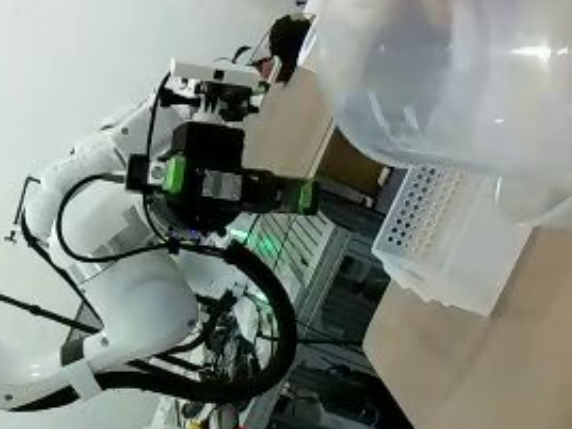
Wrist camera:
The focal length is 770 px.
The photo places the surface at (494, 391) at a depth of 0.70 m.
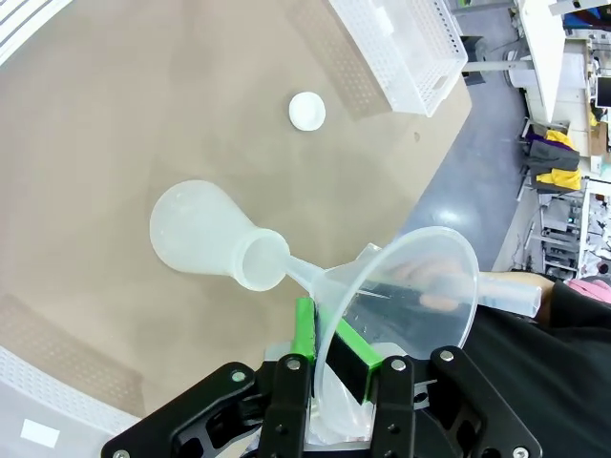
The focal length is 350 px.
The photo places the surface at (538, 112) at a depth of 3.06 m.
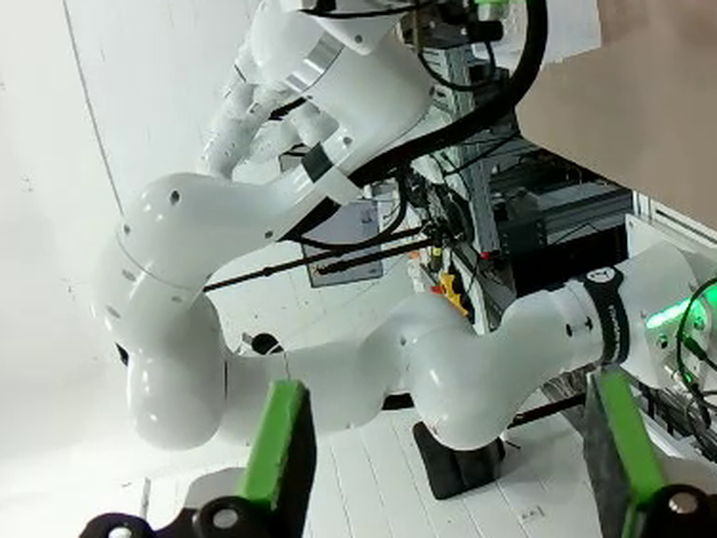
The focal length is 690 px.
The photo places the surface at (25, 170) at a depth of 4.18 m.
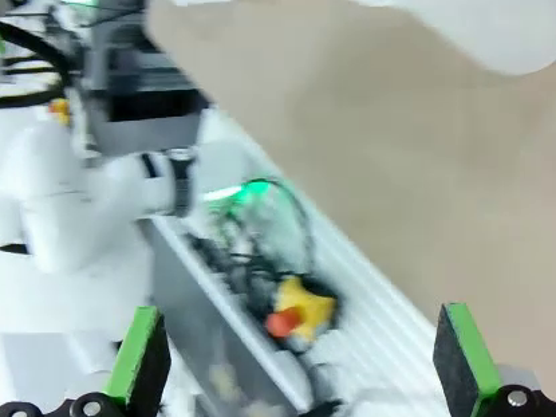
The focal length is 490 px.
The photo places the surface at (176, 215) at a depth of 0.84 m.
